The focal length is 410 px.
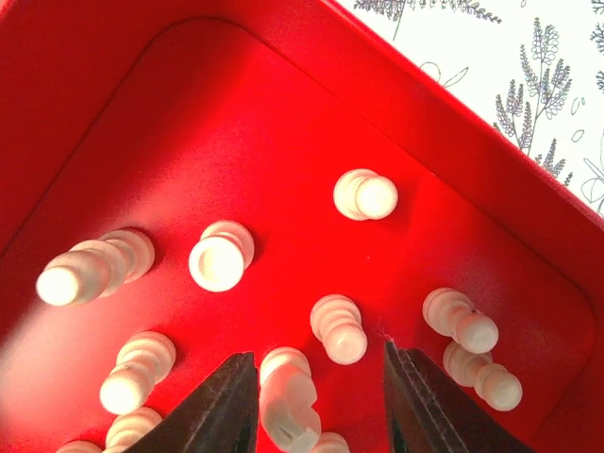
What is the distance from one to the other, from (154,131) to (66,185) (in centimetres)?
3.0

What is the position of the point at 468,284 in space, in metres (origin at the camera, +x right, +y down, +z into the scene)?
(0.057, 0.020, 0.134)

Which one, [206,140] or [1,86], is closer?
[1,86]

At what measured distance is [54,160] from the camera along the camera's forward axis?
114mm

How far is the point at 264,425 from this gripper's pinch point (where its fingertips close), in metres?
0.022

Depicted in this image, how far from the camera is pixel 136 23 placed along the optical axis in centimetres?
10.5

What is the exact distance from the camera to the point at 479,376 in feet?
0.391

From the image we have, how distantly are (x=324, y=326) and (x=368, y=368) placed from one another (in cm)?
2.8

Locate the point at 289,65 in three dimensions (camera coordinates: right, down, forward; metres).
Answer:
(-0.004, -0.049, 0.123)

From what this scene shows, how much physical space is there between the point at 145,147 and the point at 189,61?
2.8 cm

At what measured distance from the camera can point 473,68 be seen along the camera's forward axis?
133 mm

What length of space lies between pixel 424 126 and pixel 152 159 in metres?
0.079

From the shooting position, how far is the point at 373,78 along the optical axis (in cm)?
9.2

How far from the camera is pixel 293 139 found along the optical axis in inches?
4.94

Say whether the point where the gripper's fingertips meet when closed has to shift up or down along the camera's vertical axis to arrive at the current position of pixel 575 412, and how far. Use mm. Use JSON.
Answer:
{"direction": "down", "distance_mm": 30}

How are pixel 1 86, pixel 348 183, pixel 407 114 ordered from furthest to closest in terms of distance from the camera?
pixel 348 183, pixel 407 114, pixel 1 86

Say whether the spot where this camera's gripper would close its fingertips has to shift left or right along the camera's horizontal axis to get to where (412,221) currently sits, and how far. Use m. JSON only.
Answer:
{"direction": "right", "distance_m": 0.030}

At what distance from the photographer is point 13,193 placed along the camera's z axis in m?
0.107

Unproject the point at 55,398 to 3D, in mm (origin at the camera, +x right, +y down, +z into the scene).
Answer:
(-77, 54, 128)

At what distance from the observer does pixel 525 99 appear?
0.135 m

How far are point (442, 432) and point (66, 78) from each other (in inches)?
4.12

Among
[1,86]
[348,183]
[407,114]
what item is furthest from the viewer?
[348,183]

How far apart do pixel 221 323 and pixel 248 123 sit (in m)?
0.063

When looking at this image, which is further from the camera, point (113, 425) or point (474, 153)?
point (113, 425)

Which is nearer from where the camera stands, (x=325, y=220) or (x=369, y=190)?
(x=369, y=190)

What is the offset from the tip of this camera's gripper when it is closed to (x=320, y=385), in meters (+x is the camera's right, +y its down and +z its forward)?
(0.000, 0.018, 0.040)

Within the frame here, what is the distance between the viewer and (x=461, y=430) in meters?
0.057
